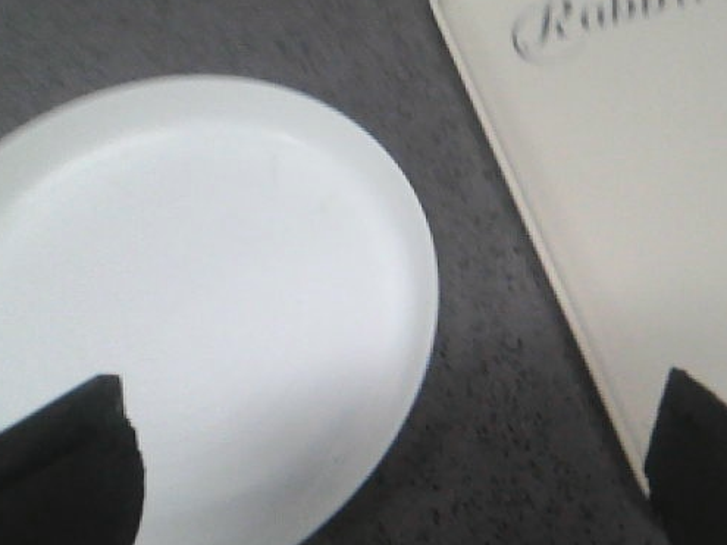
camera depth of the spot at [225, 478] (cm)	23.0
depth at the spot at [485, 30] (cm)	29.6
larger camera distance the spot at [677, 222] or the spot at [263, 52]	spot at [263, 52]
greater camera distance (the spot at [91, 260], the spot at [231, 40])	spot at [231, 40]
range to the spot at [458, 130] (cm)	27.8
line length the spot at [231, 40] to the spot at [91, 260] (cm)	11.2
